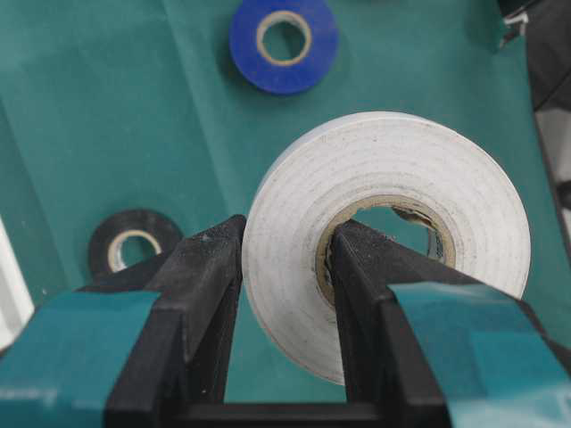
what is distance of point (439, 86) to the camera
Answer in millimeters. Format: JSON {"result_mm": 417}
what is distance of point (457, 50) to the camera
Answer in millimeters. Format: JSON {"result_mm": 416}
what is distance of point (458, 86) to the camera
Answer in millimeters. Format: JSON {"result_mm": 417}
what is distance of point (117, 103) to the camera
Answer in millimeters. Format: JSON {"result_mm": 417}
what is distance of point (344, 42) to the camera
Answer in millimeters. Format: JSON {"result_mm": 416}
